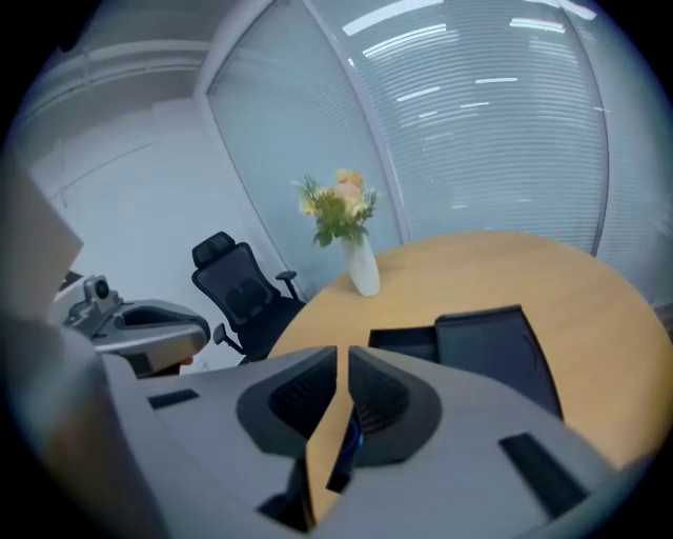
- What's the depth to the spot at pixel <314, 260>? Round it.
- 125 centimetres
- So how far away from us is the spot at pixel <236, 236> in this picture? Round it.
- 126 centimetres
- How much more distant from the viewpoint is the spot at pixel <454, 155> than the spot at pixel <304, 331>? Round it.
- 7 centimetres
- What's the camera's distance to the spot at pixel <257, 373>? Round it.
- 6 centimetres
- Which is further off, the spot at pixel <240, 167> or the spot at pixel <348, 299>?
- the spot at pixel <240, 167>
